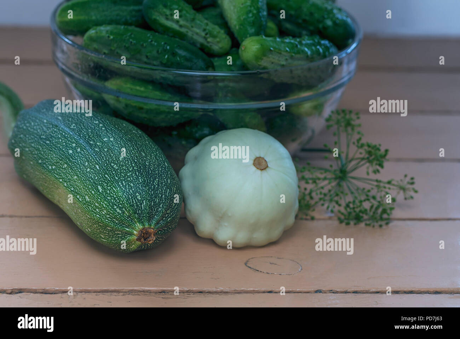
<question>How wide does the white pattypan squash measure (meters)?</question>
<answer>0.100</answer>
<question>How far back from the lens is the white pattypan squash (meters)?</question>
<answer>0.617</answer>
